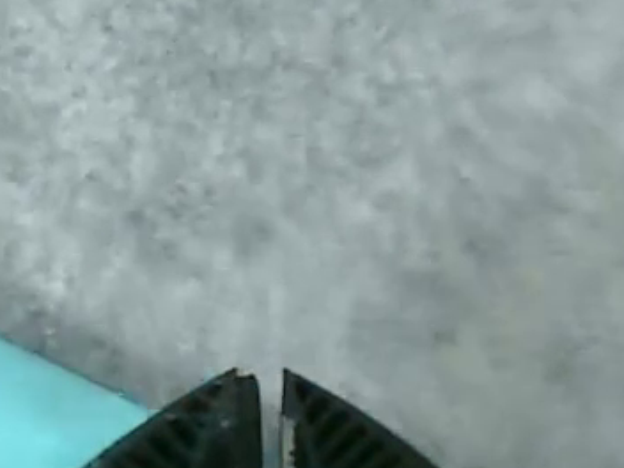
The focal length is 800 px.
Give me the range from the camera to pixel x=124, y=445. Around 10.6 centimetres
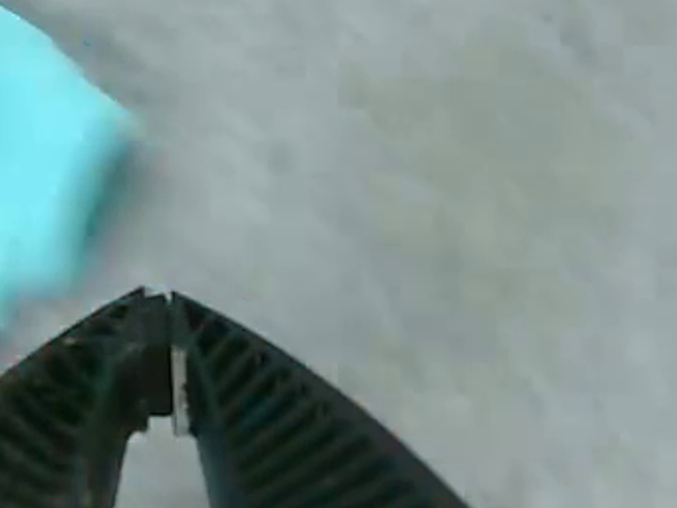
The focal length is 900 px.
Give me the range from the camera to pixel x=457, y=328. Around 31.3 centimetres
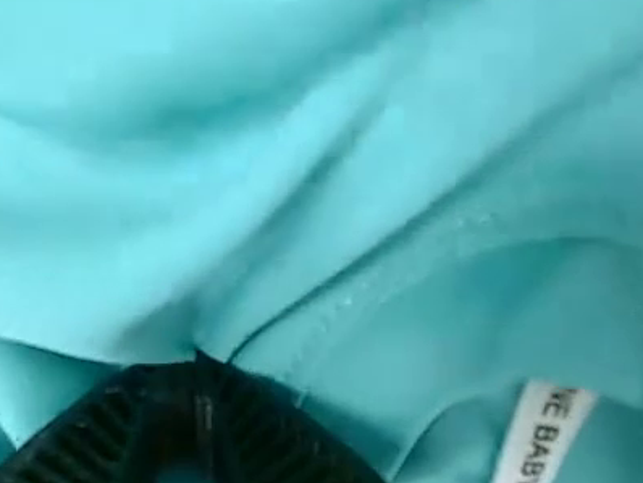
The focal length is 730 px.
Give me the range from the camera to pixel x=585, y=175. Around 9.3 centimetres
